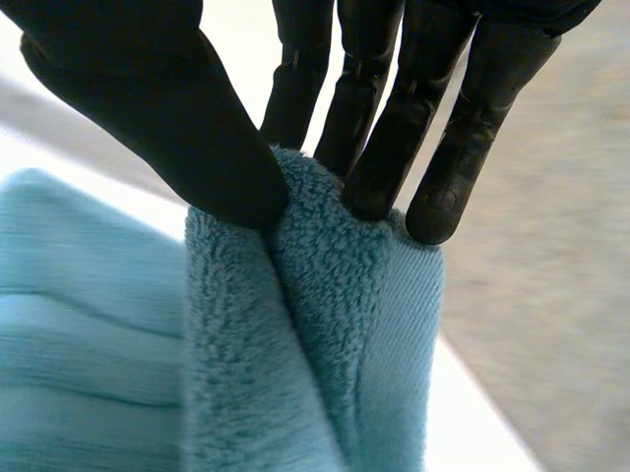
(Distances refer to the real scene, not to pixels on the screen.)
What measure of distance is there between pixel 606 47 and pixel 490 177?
24.9cm

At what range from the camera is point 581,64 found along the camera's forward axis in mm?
601

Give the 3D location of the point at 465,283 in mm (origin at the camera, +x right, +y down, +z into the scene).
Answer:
(242, 80, 609)

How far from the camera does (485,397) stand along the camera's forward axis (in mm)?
532

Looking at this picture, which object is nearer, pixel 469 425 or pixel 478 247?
pixel 469 425

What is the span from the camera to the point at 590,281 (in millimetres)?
498

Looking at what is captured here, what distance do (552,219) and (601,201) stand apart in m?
0.062

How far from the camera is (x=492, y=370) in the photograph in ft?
1.776

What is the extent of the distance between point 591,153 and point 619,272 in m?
0.177

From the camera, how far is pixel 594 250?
1.665ft

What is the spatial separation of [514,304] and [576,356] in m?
0.097

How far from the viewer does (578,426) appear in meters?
0.459

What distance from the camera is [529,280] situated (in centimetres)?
54.8

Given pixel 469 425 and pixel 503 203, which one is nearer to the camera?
pixel 469 425

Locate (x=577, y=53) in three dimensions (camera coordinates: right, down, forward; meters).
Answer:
(0.423, -0.285, 0.610)

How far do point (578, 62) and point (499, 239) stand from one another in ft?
1.012

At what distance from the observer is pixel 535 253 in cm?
55.5

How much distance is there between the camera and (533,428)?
1.596 feet

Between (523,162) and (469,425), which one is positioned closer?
(469,425)

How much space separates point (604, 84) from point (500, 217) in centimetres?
24.2

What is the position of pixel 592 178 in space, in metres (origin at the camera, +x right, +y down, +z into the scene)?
(0.393, -0.076, 0.537)
